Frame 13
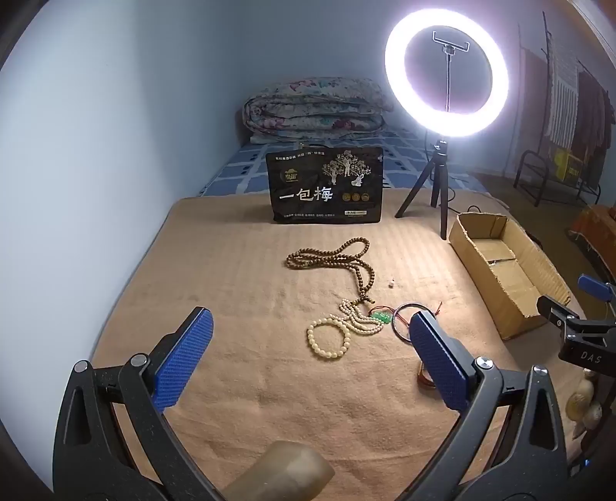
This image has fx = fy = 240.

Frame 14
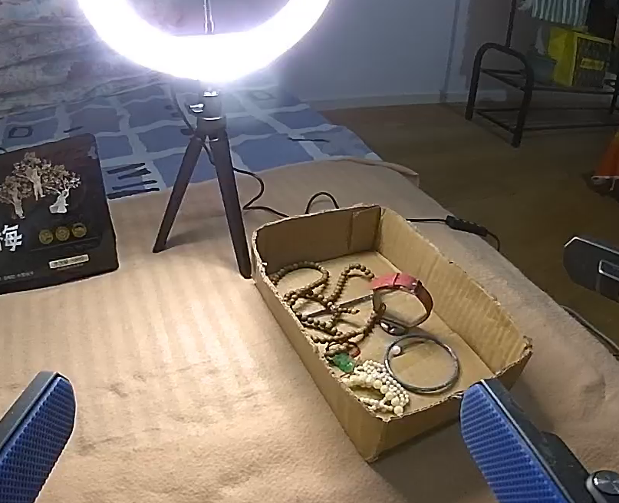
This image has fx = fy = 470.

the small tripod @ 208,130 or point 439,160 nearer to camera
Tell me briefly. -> The small tripod @ 208,130, it seems.
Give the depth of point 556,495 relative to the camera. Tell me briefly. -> Looks like 7.1 centimeters.
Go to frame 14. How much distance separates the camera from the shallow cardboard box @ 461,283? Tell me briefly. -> Estimated at 45.3 centimeters.
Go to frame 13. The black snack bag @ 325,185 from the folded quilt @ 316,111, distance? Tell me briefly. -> Straight line: 74.0 centimeters.
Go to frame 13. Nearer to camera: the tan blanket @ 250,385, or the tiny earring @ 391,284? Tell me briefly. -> The tan blanket, I think.
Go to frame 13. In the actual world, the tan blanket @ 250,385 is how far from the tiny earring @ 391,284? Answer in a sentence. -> That's roughly 25.7 centimeters.
